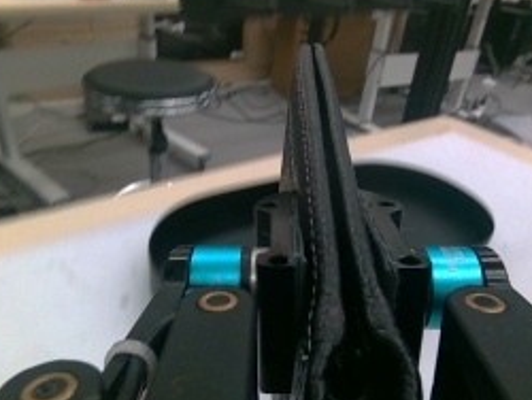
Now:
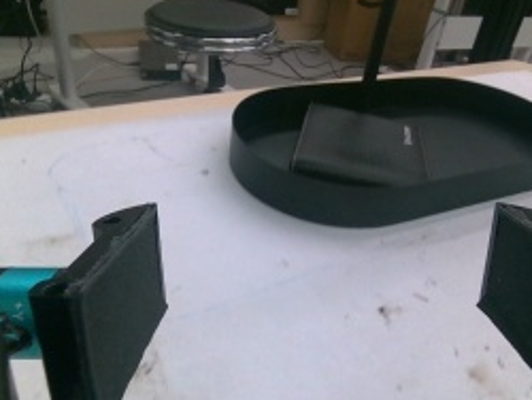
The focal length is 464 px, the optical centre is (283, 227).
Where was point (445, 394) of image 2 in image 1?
out of view
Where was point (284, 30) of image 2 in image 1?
[229, 76]
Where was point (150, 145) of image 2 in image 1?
[65, 273]
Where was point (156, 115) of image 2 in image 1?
[75, 231]
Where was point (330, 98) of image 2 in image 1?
[255, 198]
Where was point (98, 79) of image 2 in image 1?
[43, 135]
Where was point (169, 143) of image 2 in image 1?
[87, 267]
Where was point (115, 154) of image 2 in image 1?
[27, 288]
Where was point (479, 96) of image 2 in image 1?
[404, 178]
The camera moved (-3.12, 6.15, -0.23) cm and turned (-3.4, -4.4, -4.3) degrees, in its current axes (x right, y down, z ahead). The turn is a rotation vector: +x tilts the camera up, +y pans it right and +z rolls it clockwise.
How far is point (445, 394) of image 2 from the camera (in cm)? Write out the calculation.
Match in image 1: out of view, so can't triangulate
Estimated depth ~ 20.0 cm
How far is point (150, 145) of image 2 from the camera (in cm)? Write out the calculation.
Match in image 1: (65, 273)
Lens distortion: small
With the camera's turn undone = (65, 273) rotated by (3.4, 4.4, 4.3) degrees = (106, 230)
Disparity in y = 230 - 145 = 85 px
Pixels from centre = 230 - 227 = 3 px
Depth = (focal length * move down - pixels from centre * move ahead) / disparity = (464 * 6.15 - 3 * (-0.23)) / 85 = (2853.6 - (-0.69)) / 85 = 2854.29 / 85 = 33.6 cm
